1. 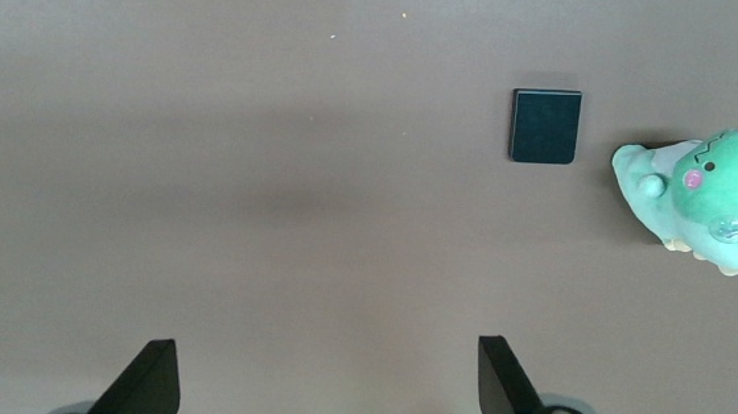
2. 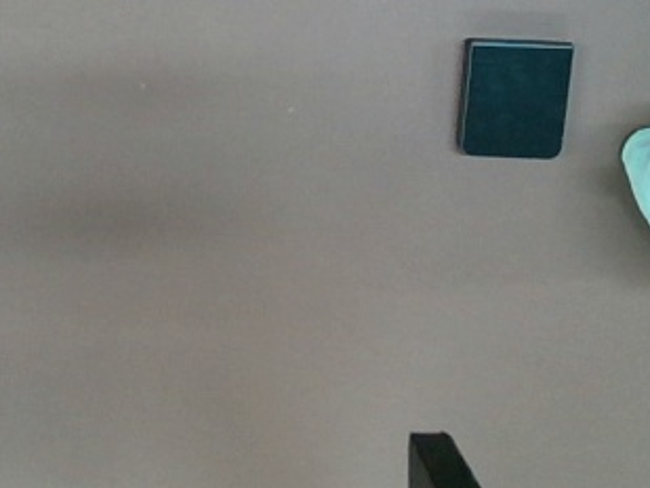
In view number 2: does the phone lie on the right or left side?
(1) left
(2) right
2

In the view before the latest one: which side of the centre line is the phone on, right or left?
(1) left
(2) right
2

